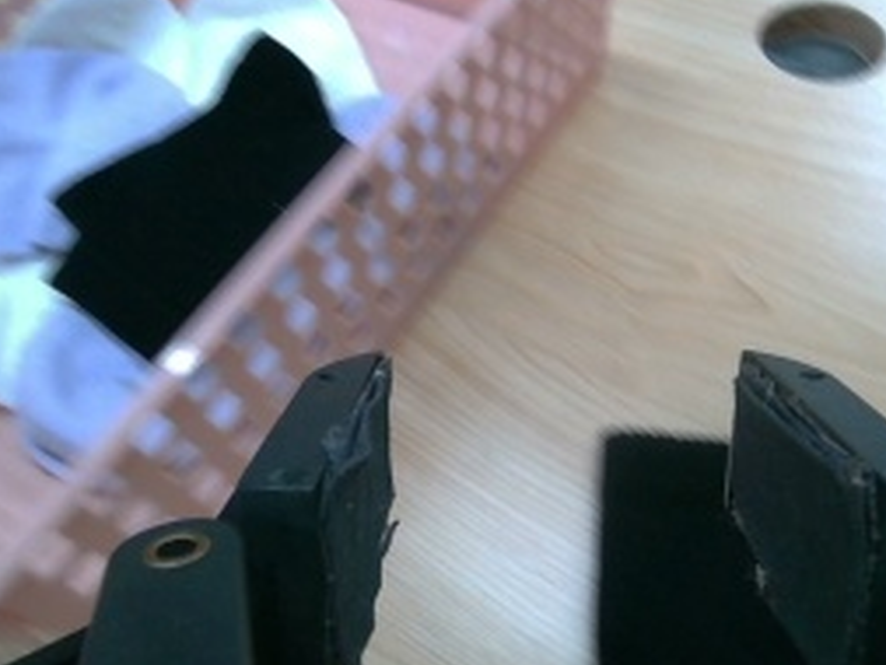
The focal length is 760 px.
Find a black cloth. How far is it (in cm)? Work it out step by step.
Position in the image: (169, 215)
Endpoints: (78, 307), (300, 60)
Span in pixels = sqrt((300 - 78)**2 + (307 - 60)**2) = 332 px
Actual span ~ 12.1 cm
Depth = focal length * actual span / span in pixels = 760 * 12.1 / 332 = 27.7 cm
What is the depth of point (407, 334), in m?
0.252
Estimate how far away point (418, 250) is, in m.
0.233
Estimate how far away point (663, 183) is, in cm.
27.4
